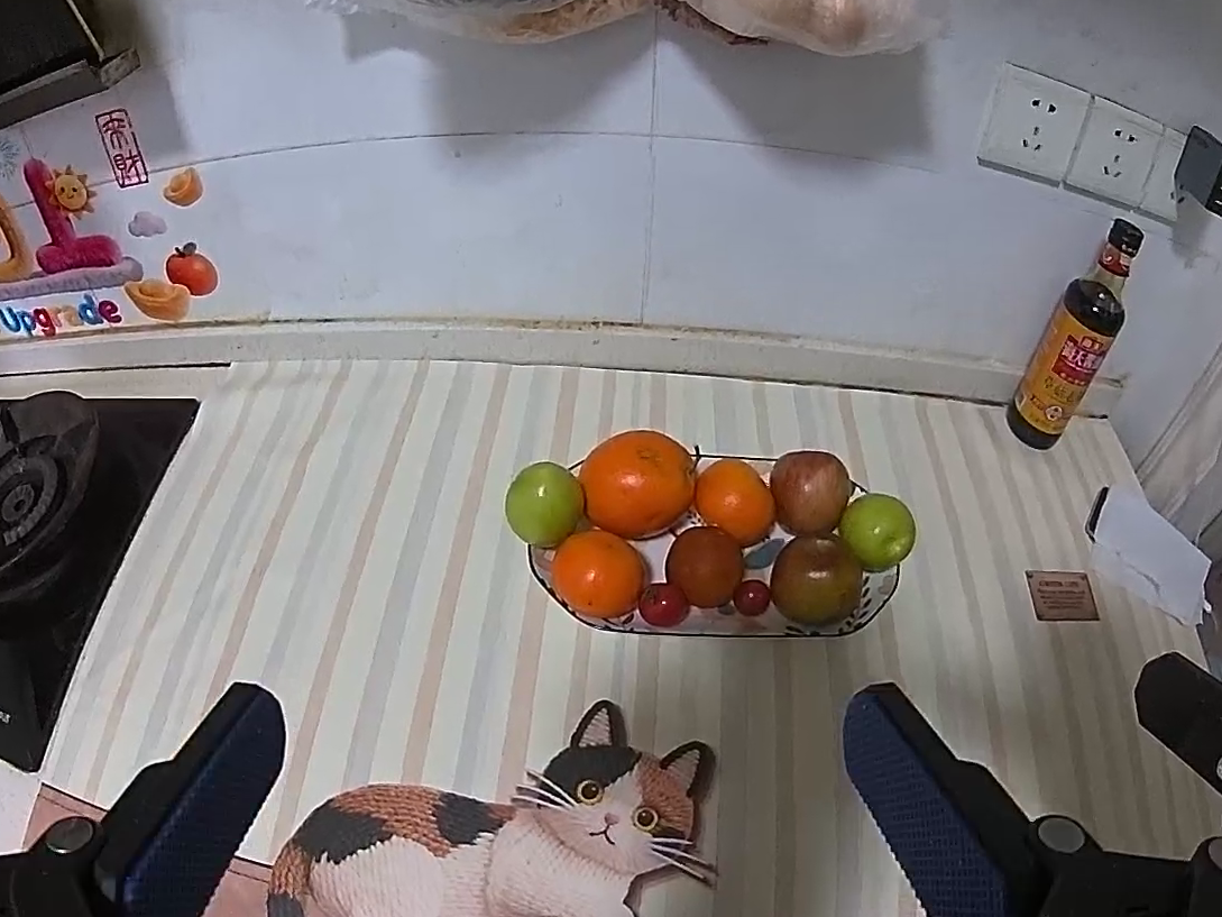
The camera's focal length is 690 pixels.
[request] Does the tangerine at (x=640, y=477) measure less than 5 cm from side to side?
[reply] no
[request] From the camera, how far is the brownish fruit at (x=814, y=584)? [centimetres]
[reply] ~41.9 cm
